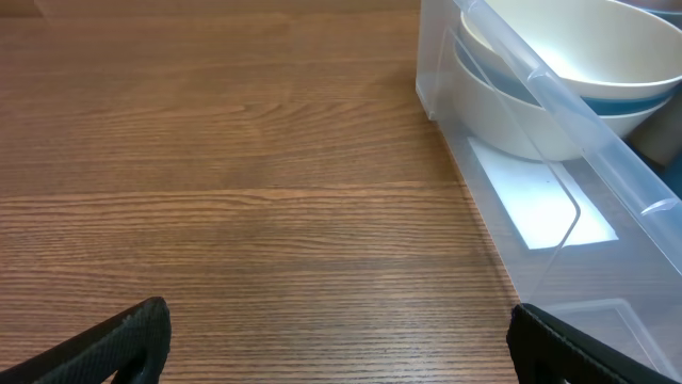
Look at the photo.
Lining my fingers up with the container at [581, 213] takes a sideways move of 18.6 centimeters to the right.
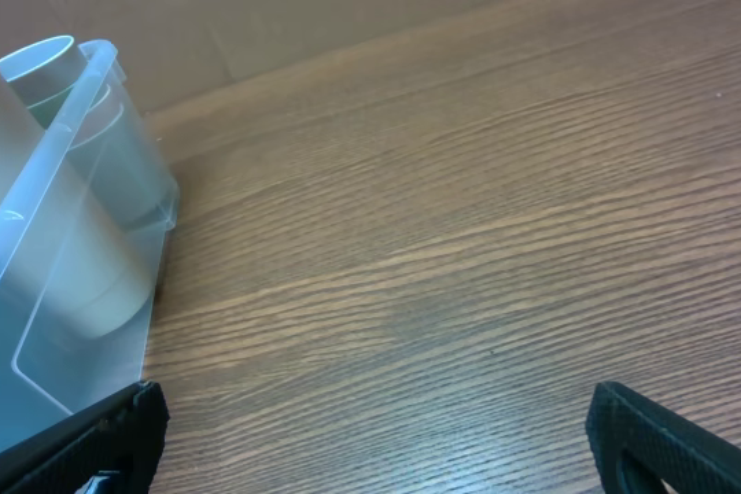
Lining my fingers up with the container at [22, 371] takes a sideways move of 15.1 centimeters to the left.
